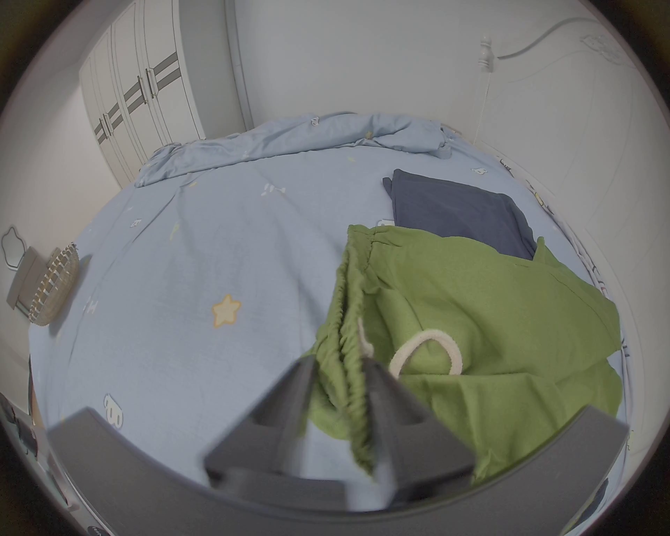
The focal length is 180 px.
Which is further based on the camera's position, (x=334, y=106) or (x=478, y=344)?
(x=334, y=106)

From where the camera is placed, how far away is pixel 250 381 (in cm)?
12.2

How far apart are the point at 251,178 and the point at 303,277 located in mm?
313

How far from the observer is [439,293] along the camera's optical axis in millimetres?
127

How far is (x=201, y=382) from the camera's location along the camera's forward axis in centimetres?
11.8

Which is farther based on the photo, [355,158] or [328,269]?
[355,158]

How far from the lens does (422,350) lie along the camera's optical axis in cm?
10.9

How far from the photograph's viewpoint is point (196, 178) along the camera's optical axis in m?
0.43

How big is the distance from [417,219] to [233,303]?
245mm

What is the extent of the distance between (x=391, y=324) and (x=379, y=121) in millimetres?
605

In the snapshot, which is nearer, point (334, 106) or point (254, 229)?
point (254, 229)

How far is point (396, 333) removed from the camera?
0.409ft

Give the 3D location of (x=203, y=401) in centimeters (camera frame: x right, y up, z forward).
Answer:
(-10.8, -11.0, 10.8)

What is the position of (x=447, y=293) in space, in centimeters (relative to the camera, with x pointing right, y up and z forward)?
(8.5, -1.9, 12.1)

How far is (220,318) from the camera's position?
15.7cm

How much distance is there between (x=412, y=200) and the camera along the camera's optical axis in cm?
25.8

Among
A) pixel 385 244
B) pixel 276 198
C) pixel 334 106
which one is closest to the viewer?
pixel 385 244

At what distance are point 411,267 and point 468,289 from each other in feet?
0.17

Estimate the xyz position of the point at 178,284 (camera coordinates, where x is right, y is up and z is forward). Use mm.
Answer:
(-196, -21, 184)

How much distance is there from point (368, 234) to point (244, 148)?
1.733 ft

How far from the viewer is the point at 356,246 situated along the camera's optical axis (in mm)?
176

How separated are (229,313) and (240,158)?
50.6 centimetres

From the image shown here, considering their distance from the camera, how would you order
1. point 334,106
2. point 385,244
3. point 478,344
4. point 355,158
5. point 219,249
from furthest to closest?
1. point 334,106
2. point 355,158
3. point 219,249
4. point 385,244
5. point 478,344
